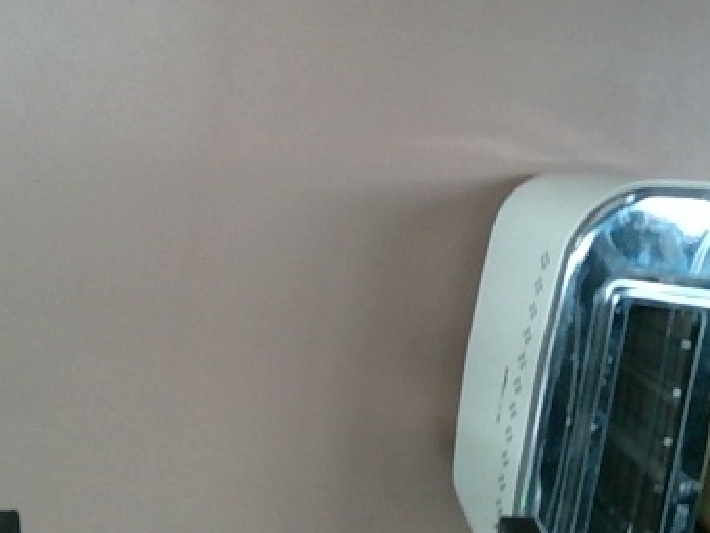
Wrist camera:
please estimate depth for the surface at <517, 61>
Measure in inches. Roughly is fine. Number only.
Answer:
21
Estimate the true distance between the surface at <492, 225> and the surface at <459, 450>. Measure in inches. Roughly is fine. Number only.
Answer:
6
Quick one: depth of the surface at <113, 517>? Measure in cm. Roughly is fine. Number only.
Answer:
57
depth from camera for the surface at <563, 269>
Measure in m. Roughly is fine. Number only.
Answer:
0.38
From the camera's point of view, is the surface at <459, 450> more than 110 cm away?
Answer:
No.
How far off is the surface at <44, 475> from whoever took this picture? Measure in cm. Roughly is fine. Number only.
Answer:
56
